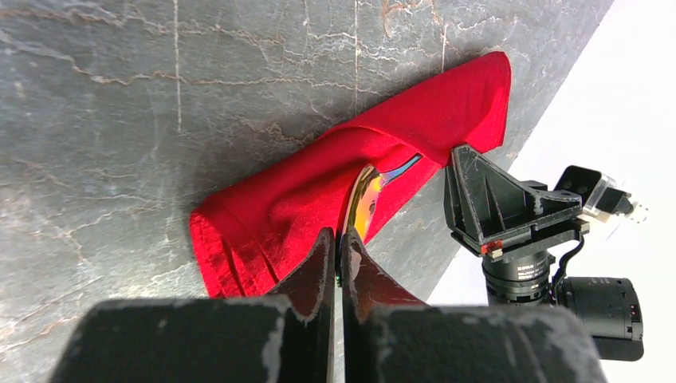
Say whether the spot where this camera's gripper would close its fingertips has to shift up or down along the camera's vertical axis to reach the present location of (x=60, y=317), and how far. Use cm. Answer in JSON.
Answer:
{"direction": "down", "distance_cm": 2.6}

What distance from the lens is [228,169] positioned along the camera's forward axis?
142 millimetres

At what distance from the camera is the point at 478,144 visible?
288 millimetres

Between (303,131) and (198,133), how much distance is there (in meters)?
0.051

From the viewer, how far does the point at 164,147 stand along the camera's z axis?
0.118 metres

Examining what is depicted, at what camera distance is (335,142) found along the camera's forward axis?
0.165 m

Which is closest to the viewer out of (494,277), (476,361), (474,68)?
(476,361)

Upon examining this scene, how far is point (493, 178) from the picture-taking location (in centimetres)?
28.8

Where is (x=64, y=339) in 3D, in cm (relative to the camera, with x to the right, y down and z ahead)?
(-10.4, 5.5, 12.7)

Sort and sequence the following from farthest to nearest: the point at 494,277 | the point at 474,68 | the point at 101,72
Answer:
the point at 494,277 > the point at 474,68 > the point at 101,72

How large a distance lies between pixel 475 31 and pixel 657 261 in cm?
46.9

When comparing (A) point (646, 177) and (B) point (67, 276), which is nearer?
(B) point (67, 276)

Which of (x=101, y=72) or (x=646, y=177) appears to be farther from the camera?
(x=646, y=177)

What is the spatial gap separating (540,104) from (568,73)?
0.316ft

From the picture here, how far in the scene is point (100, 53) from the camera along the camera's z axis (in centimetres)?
9.1

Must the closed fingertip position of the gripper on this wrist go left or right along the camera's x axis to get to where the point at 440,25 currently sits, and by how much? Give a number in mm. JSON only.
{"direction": "right", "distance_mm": 58}

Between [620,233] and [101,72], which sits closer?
[101,72]

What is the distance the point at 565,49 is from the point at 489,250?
0.310 m

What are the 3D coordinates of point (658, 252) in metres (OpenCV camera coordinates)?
(0.437, 0.083, 0.474)

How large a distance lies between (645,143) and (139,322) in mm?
645

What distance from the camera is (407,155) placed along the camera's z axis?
8.18 inches

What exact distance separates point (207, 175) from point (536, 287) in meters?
0.303

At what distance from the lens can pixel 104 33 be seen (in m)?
0.090

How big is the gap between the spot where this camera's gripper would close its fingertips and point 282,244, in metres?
0.024

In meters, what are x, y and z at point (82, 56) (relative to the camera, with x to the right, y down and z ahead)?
(-0.068, -0.035, 0.089)

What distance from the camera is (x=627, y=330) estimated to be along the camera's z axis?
11.40 inches

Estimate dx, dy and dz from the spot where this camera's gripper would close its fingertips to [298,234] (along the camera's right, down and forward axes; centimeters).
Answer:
(-1.8, 0.0, 0.6)
